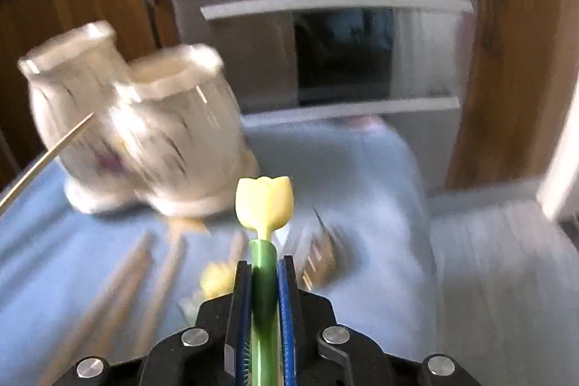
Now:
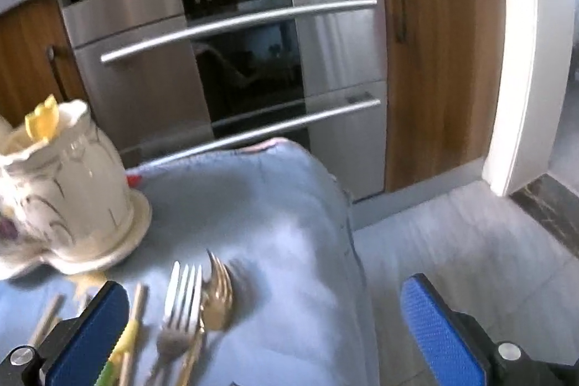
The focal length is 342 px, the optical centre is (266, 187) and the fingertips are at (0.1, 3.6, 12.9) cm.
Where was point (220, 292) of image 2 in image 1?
[326, 252]
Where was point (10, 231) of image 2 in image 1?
[113, 164]
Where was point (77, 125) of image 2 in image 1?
[212, 73]
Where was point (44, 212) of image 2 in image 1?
[163, 150]
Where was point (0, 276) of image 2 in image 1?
[84, 207]
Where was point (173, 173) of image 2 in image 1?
[277, 135]
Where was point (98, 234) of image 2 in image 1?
[209, 180]
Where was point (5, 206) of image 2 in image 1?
[117, 140]
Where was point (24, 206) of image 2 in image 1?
[142, 141]
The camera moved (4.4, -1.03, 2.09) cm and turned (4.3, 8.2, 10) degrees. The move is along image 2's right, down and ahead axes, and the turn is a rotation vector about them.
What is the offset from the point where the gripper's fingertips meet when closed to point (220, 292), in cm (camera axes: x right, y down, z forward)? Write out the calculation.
In image 1: (326, 252)
Lens distortion: small
Corrected for the turn = (326, 252) rotated by (-4.3, -8.2, -10) degrees = (290, 270)
Shift in x = 290 - 220 = 70 px
Pixels from centre = 290 - 266 = 24 px
Depth = (focal length * move right - pixels from centre * move ahead) / shift = (342 * 4.4 - 24 * 2.09) / 70 = (1504.8 - 50.16) / 70 = 1454.64 / 70 = 20.8 cm
Right of the camera ≈ -2.9 cm
Down from the camera ≈ 6.6 cm
Offset = (right, down, depth) - fingertips = (-2.9, 6.6, 20.8) - (0.1, 3.6, 12.9) = (-3.0, 3.0, 7.9) cm
Between the fingers? no
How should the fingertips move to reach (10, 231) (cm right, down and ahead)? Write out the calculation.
In image 1: (113, 164)
Lens distortion: too large to triangulate
Depth by eye ≈ 20.6 cm
Right of the camera ≈ -19.6 cm
Down from the camera ≈ 3.3 cm
Offset = (right, down, depth) - fingertips = (-19.6, 3.3, 20.6) - (0.1, 3.6, 12.9) = (-19.7, -0.3, 7.7) cm
Between the fingers? no
